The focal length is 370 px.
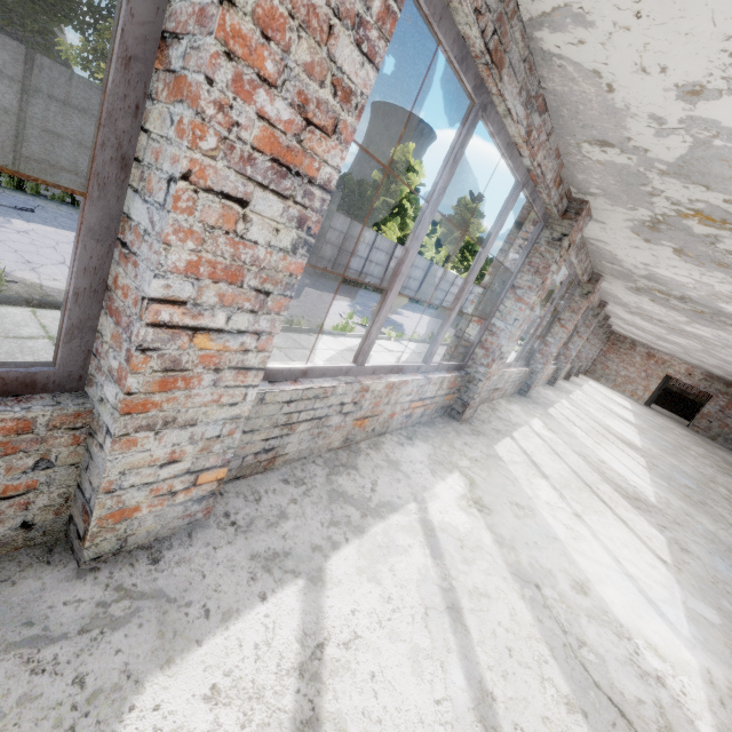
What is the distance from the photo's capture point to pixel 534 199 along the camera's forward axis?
3.92 meters

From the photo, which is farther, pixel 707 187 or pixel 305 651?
pixel 707 187

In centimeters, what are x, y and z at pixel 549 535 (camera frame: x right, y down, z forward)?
(175, 162, 349)

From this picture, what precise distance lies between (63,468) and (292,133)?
1.59 m

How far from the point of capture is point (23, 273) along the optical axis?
20.9ft

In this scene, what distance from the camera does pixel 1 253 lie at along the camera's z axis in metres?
6.71

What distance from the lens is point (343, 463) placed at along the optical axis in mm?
3111

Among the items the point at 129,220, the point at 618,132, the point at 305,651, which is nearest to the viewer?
the point at 129,220

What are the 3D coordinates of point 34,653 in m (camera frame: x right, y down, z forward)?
(-1.15, 1.00, 1.27)

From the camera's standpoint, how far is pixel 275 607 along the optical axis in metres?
1.77

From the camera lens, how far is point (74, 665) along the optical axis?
1.29 meters

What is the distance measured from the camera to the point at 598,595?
9.74 ft

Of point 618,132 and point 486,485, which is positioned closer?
point 618,132

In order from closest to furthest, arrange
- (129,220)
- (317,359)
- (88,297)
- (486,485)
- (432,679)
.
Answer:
(129,220), (88,297), (432,679), (486,485), (317,359)

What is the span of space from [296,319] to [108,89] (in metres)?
9.32

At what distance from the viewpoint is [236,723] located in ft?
4.37

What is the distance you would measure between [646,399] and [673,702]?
25.3 metres

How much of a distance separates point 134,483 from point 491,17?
289 cm

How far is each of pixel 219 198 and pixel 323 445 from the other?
2.20 metres

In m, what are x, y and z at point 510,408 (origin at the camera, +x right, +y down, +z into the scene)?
(2.89, 0.86, 7.32)

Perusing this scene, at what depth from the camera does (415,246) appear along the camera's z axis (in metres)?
2.74

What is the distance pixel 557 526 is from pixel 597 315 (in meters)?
10.4

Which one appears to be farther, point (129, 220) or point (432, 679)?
point (432, 679)
